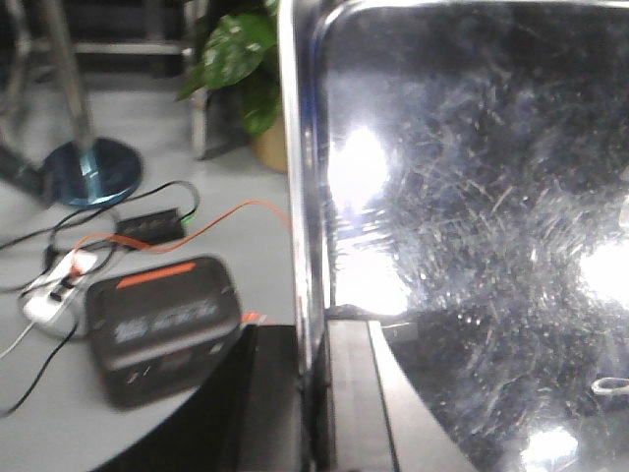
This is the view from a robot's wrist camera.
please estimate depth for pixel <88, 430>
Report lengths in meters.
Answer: 0.934 meters
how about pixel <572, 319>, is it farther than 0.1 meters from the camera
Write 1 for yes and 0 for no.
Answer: 1
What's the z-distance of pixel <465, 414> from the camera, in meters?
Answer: 0.173 meters
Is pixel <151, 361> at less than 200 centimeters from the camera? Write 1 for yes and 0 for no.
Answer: 1
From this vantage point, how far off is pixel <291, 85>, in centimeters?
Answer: 12.3 centimeters
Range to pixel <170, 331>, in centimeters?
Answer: 110.5 centimeters
